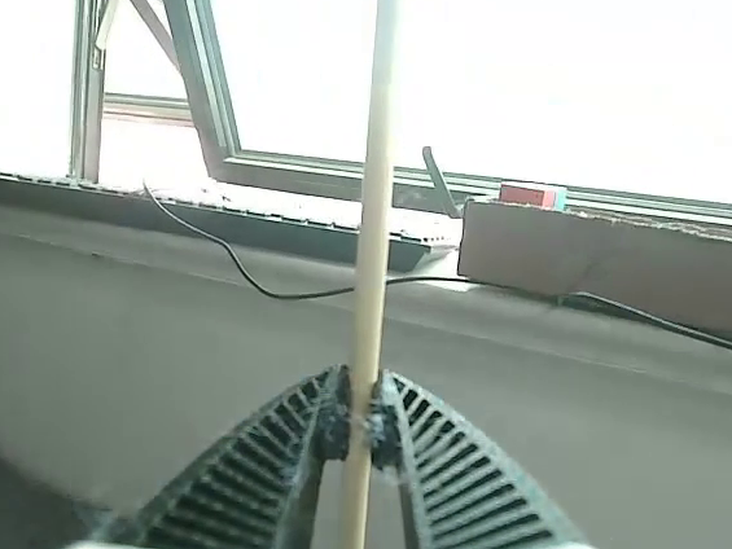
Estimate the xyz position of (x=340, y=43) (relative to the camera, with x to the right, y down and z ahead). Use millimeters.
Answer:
(-31, -282, 716)

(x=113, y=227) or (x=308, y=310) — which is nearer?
(x=308, y=310)

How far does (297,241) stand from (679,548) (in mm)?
310

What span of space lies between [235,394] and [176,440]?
78 millimetres

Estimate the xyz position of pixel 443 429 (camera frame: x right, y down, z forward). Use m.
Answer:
(0.014, 0.028, 0.104)

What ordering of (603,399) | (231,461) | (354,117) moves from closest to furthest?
1. (231,461)
2. (603,399)
3. (354,117)

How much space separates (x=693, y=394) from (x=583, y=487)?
0.091m

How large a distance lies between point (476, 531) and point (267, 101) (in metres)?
0.792

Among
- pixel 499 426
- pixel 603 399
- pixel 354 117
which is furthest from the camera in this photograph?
pixel 354 117

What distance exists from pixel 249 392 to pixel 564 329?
0.260 metres

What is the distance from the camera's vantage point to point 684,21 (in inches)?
21.51

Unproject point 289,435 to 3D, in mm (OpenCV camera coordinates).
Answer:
(-13, 28, 103)

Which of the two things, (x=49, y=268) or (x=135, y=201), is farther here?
(x=49, y=268)

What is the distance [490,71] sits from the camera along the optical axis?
64.9 cm

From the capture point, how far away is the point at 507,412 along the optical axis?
0.386m

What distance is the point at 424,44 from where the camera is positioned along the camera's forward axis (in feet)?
2.177

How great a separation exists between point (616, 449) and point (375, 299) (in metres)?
0.300

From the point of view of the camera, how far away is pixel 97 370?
1.805 ft

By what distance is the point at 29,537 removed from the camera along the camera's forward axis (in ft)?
1.679

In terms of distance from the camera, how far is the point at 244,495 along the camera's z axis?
0.294 ft

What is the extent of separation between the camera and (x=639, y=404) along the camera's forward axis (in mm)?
348

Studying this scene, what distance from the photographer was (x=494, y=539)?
0.081 metres

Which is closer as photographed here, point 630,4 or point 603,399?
point 603,399
